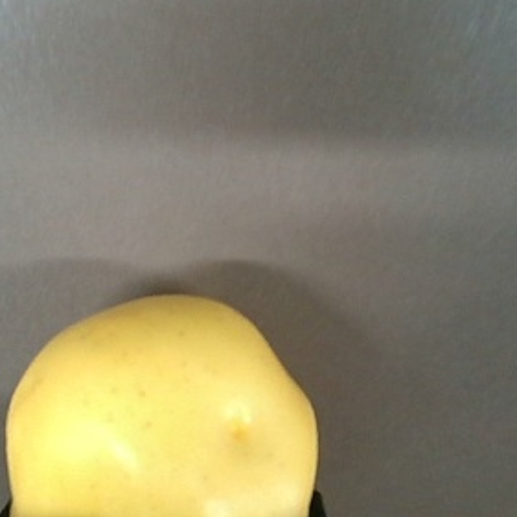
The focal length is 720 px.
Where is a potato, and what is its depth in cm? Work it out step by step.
Position in the image: (164, 442)
Edge pixels: (11, 508), (306, 508)
Size in pixels = 306 - 11 = 295 px
Physical size ≈ 5.2 cm
Depth = focal length * physical size / size in pixels = 720 * 5.2 / 295 = 12.7 cm
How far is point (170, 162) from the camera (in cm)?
14.5
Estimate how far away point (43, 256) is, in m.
0.15
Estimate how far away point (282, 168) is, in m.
0.14
